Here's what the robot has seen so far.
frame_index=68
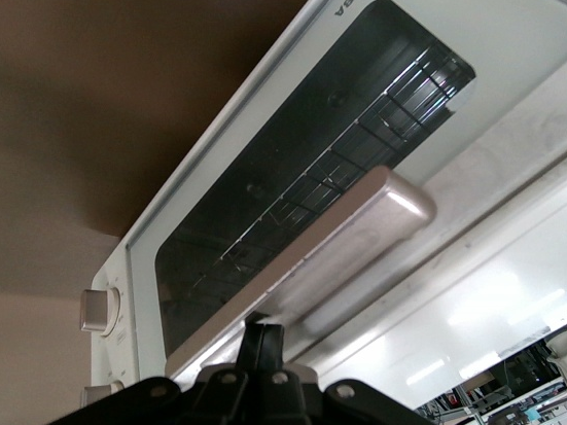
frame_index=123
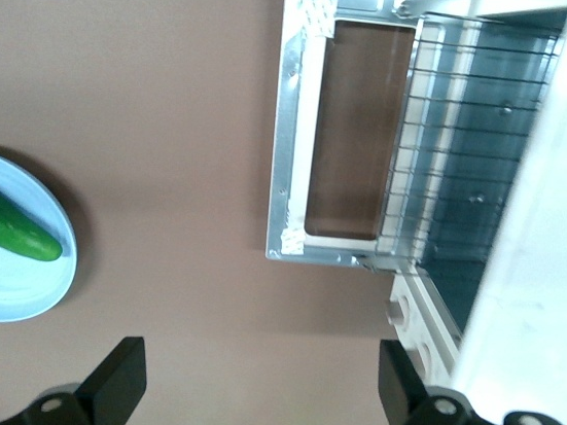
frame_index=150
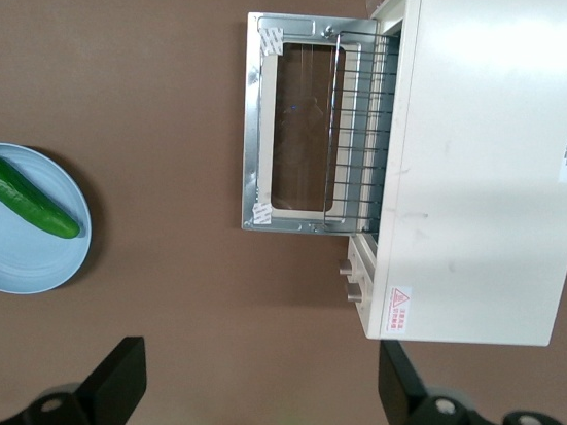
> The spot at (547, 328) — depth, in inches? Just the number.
17
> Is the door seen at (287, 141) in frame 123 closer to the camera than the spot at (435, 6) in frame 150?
no
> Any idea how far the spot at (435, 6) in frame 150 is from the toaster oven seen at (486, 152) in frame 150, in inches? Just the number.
6
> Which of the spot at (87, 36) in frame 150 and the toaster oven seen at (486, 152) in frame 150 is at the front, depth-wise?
toaster oven seen at (486, 152) in frame 150
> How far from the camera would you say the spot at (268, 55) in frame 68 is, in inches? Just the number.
10
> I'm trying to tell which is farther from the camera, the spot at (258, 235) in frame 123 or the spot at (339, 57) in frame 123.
spot at (258, 235) in frame 123
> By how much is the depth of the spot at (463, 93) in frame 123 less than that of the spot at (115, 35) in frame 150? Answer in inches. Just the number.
7
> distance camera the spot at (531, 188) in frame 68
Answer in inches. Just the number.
5
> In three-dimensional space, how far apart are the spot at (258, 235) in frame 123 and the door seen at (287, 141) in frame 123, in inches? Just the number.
5
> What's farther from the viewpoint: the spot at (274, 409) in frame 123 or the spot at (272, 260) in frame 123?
spot at (274, 409) in frame 123
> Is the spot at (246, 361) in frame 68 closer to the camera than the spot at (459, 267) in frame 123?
yes
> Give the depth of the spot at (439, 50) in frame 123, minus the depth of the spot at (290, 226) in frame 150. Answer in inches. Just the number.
-8
